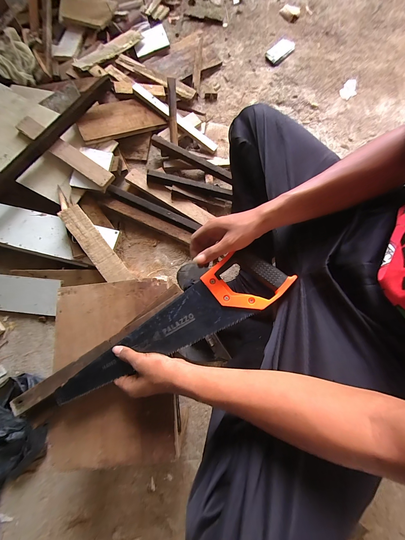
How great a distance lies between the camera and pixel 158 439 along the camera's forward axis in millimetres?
390

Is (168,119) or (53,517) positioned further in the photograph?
(168,119)

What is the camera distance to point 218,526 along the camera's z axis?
0.255m

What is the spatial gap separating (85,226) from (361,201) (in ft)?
2.125

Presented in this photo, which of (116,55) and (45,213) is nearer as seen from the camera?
(45,213)

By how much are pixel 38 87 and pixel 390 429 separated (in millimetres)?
1236

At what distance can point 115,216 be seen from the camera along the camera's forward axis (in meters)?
0.720

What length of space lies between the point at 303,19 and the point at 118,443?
1623 mm

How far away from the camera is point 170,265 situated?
0.691 m

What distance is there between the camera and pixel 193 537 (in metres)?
0.257

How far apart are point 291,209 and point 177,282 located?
0.379 meters

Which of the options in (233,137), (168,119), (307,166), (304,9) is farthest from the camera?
(304,9)

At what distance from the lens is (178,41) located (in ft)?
3.045

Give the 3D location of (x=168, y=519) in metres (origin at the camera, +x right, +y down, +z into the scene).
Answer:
(-0.079, 0.587, 0.531)

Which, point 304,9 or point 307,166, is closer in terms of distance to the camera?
point 307,166

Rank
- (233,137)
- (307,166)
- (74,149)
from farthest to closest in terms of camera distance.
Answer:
(74,149), (233,137), (307,166)

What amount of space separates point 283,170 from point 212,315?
0.327 m

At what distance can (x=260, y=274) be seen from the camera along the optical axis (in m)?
0.395

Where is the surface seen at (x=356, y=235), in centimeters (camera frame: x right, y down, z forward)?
(24.4, -5.5, 35.7)

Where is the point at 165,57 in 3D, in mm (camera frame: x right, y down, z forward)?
(-144, -821, 872)

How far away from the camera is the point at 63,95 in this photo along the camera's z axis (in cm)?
73.7

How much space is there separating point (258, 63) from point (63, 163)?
871 millimetres

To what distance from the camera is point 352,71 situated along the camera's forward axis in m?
0.901
